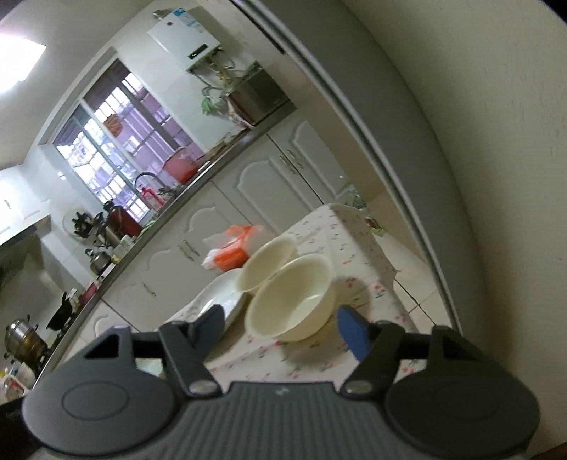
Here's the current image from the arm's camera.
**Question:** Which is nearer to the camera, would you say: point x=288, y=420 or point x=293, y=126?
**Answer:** point x=288, y=420

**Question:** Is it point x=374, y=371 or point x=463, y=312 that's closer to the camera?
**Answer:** point x=374, y=371

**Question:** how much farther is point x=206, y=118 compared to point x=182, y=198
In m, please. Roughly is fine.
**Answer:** ~0.3 m

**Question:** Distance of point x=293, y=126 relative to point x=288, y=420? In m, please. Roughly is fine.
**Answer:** ~1.4 m

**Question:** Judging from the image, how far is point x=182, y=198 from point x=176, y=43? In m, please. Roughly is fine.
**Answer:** ~1.1 m

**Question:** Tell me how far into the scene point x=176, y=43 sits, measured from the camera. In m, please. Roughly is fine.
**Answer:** ~1.2 m

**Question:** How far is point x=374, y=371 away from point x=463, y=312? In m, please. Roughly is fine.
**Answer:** ~0.2 m

